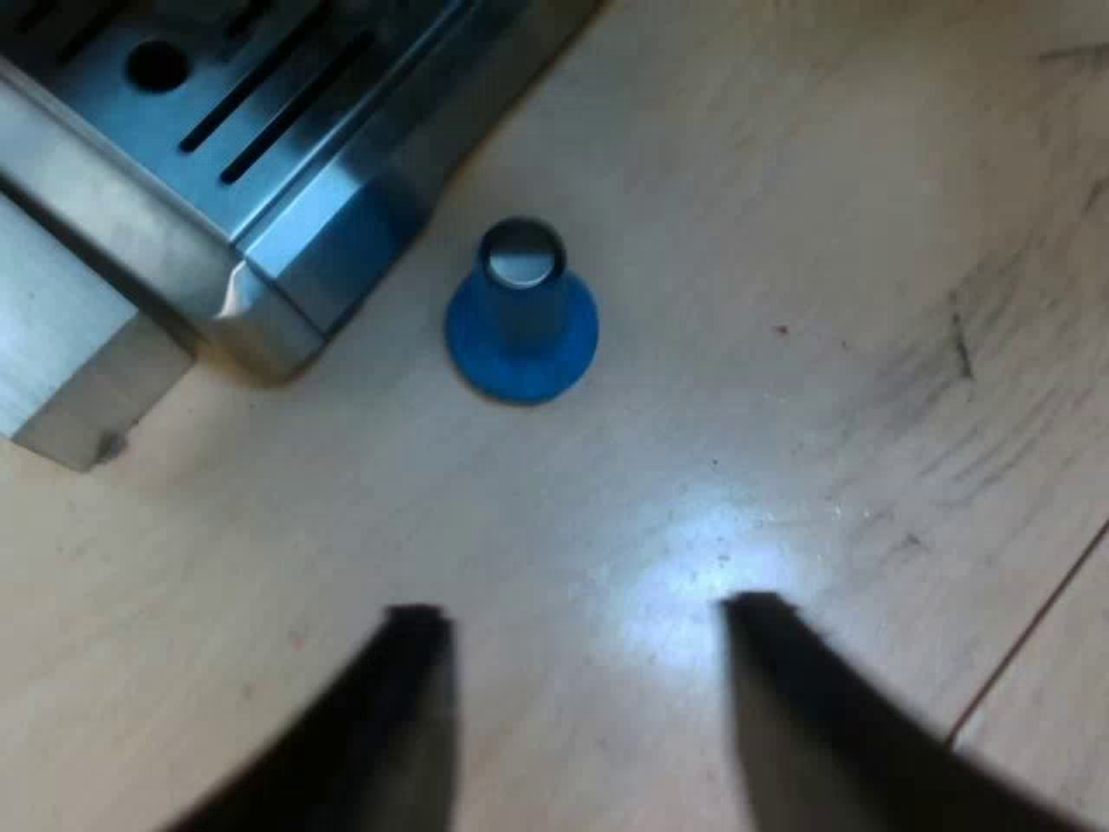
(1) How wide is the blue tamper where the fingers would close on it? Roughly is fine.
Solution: 5 cm
